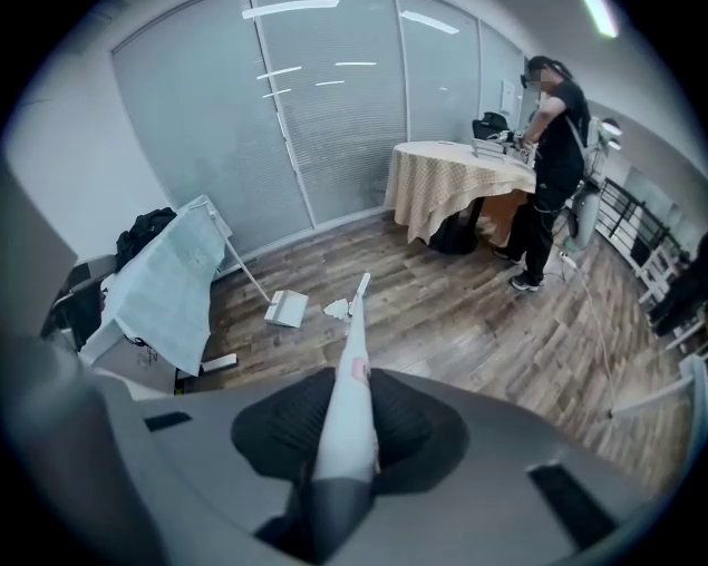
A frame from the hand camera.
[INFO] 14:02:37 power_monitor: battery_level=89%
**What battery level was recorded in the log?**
The log recorded a battery level of 89%.

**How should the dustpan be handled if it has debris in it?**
Keep it level by its handle

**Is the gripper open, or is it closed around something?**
Closed around a white stick

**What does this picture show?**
A gripper holds a white stick above a wood floor in a room with frosted glass panels, a dustpan, cloth-covered tables and a person in dark clothes standing at one of them.

**When you look at this picture and think about how far things are from the camera, which would you say is nearer, the dustpan @ (289, 310) or the spot at (318, 178)?**
the dustpan @ (289, 310)

